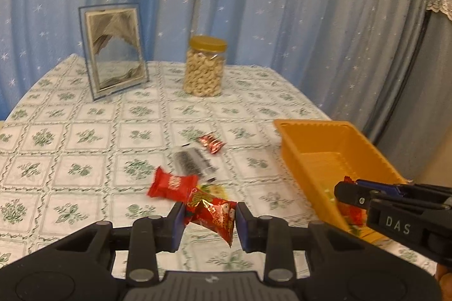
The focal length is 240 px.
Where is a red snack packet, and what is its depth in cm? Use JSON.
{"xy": [213, 144], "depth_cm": 42.4}
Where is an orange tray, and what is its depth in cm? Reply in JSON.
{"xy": [321, 152], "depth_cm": 46.9}
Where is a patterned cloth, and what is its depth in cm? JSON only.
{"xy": [69, 161], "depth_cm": 34.6}
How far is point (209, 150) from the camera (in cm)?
41.9
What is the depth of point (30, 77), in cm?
69.8
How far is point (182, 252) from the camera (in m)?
0.264
